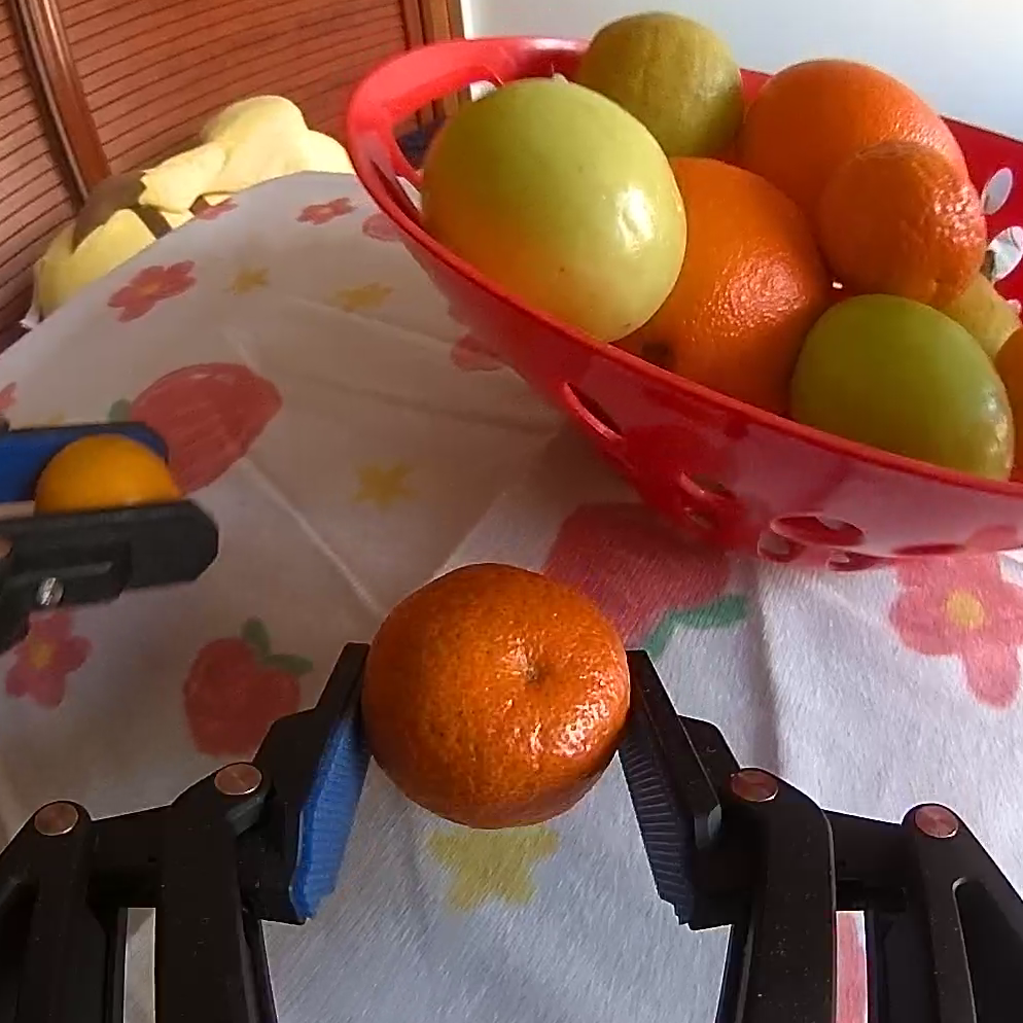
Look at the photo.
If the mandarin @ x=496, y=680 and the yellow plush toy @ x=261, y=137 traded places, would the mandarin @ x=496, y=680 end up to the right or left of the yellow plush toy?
Left
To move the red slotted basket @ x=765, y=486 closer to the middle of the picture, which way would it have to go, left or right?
Left
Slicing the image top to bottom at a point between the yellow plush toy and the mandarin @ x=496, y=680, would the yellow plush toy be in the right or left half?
Left
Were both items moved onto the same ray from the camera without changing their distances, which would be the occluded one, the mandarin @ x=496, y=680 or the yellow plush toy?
The yellow plush toy
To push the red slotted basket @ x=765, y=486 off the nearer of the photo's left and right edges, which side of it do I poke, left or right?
Left
